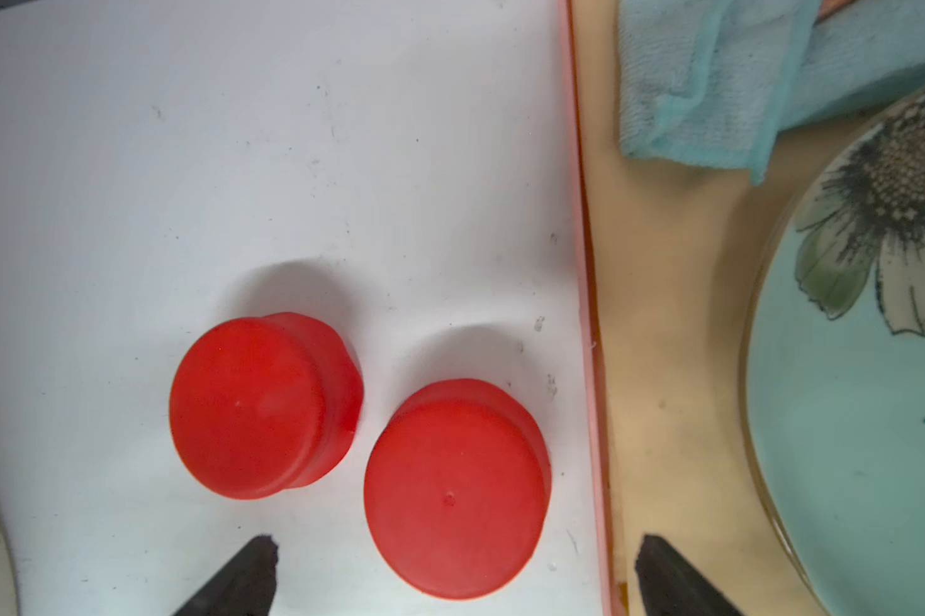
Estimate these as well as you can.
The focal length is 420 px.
Question: Relative move from jaws to the blue cloth at column 716, row 56? Tell me briefly.
Answer: 9.0 centimetres right, 9.8 centimetres up and 10.9 centimetres forward.

Question: Would you say the teal plate at column 907, row 467 is left or right of the gripper? Tell me briefly.
Answer: I'd say right.

Question: I need the approach-axis distance from the fingertips to the teal plate at column 907, row 467. Tell me briefly.
Answer: Roughly 4.3 centimetres.

